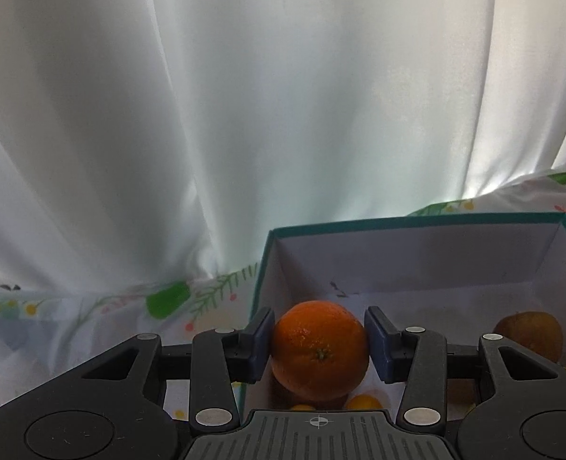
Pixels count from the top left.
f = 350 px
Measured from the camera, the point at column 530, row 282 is 13 inches away.
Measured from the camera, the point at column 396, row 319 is 13 inches away.
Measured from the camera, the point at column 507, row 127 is 14 inches away.
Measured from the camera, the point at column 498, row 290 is 13 inches away.
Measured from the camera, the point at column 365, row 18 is 9 inches away.
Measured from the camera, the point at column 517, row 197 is 16 inches away.
